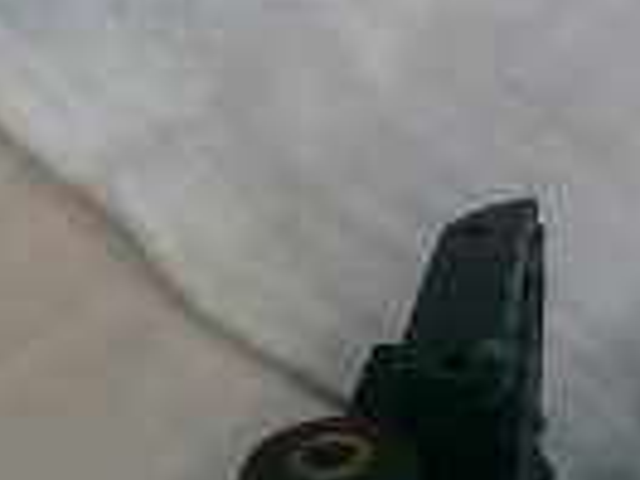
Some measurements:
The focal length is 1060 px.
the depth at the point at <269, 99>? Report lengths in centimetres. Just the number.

17.2

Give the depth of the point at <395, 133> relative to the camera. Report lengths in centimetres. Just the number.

16.5

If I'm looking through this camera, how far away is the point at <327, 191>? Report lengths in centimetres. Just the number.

16.3

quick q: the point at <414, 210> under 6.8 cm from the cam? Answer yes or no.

no

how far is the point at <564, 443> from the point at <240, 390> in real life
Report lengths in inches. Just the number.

1.8

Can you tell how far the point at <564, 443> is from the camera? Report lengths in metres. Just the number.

0.139

